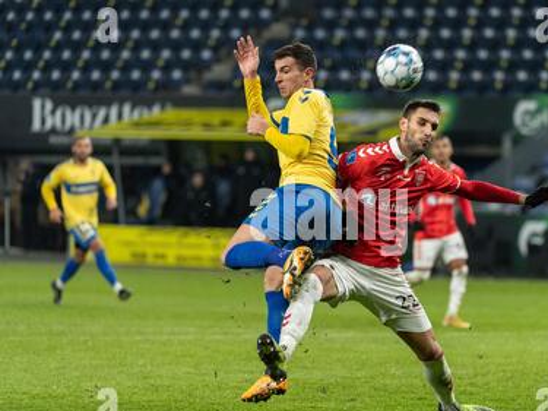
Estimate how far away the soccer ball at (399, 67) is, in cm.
1023.4
